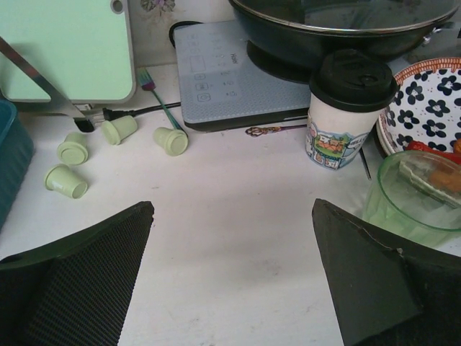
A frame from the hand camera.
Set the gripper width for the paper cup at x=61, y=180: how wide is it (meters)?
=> The real-world width of the paper cup at x=61, y=180 is close to 0.030 meters.
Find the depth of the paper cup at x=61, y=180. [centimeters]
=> The depth of the paper cup at x=61, y=180 is 33.3 centimeters.
